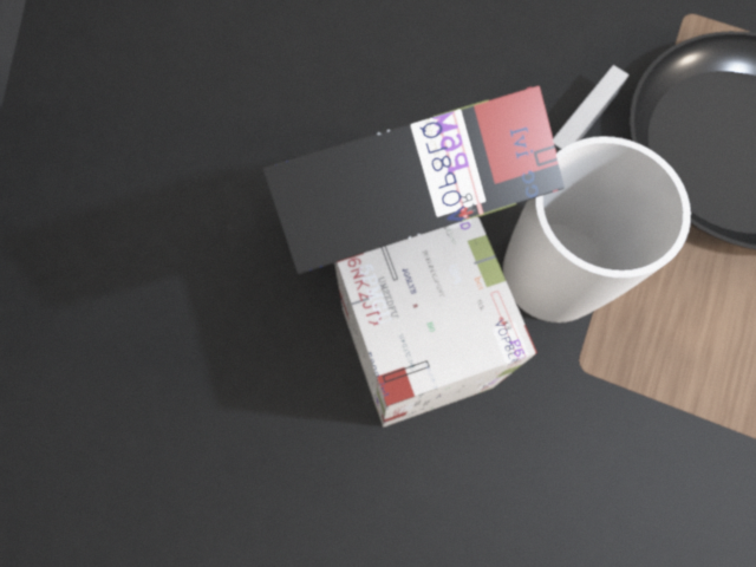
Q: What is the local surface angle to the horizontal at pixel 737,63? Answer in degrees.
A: about 34 deg
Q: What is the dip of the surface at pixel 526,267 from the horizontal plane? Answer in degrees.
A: about 88 deg
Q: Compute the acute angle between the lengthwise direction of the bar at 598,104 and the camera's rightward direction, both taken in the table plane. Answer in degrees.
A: about 51 deg
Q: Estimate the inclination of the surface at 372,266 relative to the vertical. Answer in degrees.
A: about 90 deg
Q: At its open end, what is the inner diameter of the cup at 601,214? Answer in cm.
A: about 6.8 centimeters
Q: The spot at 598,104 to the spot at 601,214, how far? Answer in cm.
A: about 8.6 centimeters
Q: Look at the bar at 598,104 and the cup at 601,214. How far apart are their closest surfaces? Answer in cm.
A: about 3.9 centimeters
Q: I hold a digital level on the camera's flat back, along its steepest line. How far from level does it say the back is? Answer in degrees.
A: about 18 deg
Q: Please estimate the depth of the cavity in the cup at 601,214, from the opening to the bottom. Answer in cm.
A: about 9.3 centimeters
